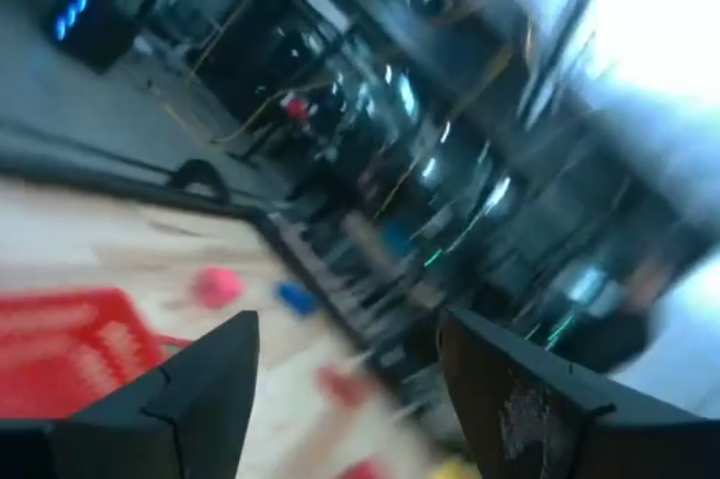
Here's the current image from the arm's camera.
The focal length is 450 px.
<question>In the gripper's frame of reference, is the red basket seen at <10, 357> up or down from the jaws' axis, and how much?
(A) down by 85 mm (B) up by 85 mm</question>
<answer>(A)</answer>
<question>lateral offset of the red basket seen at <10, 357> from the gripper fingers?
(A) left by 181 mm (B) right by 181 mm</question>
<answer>(A)</answer>
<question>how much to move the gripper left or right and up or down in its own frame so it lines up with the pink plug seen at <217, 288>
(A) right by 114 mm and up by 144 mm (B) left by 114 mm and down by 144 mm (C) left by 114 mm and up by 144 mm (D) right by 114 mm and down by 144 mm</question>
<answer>(B)</answer>
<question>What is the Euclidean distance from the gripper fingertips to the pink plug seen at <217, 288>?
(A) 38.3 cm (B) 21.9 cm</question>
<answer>(A)</answer>
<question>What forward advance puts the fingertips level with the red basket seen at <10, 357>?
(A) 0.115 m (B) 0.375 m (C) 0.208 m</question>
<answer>(A)</answer>
